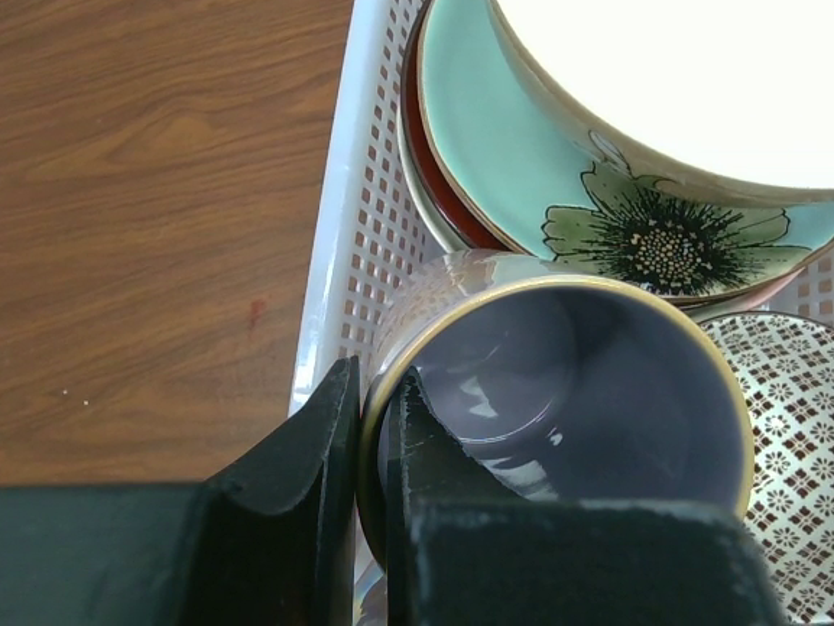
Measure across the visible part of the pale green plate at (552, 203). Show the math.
Physical size ≈ 17.2 cm
Edge pixels: (420, 50), (771, 279)
Size in pixels = √((771 - 420)² + (279 - 50)²) = 419 px
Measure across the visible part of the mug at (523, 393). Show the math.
Physical size ≈ 7.9 cm
Edge pixels: (363, 416), (727, 366)
Size in pixels = √((727 - 363)² + (416 - 366)²) = 367 px
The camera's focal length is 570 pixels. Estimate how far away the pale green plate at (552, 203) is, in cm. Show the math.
Depth = focal length · physical size / size in pixels = 570 · 17.2 / 419 = 23.4 cm
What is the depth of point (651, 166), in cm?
17.1
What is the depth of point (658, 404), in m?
0.147
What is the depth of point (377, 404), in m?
0.114
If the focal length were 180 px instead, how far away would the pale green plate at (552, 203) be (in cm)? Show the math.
Depth = focal length · physical size / size in pixels = 180 · 17.2 / 419 = 7.4 cm
